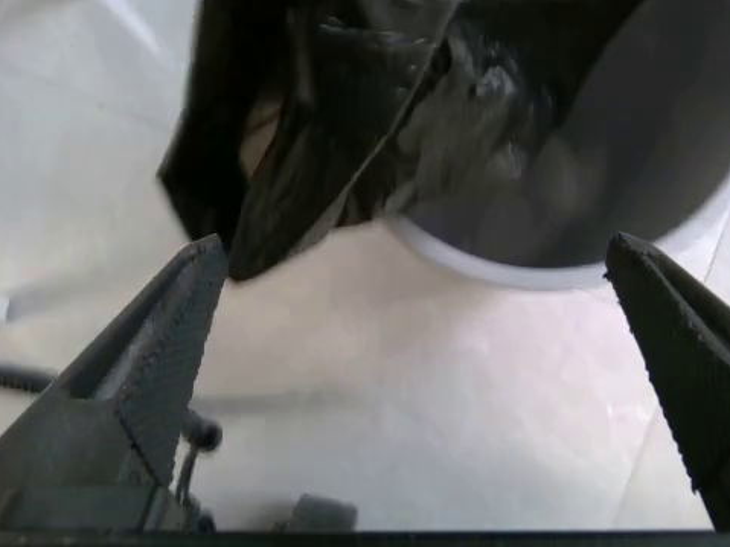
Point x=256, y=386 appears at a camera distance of 51.8 centimetres.
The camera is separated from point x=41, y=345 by 49.0 centimetres.
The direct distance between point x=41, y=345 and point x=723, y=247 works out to 68.9 centimetres.
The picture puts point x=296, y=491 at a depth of 50.7 centimetres.
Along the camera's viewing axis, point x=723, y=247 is 49.3 centimetres out.
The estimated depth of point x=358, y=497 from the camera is 50.4 centimetres.
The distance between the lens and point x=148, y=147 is 50.4 centimetres.
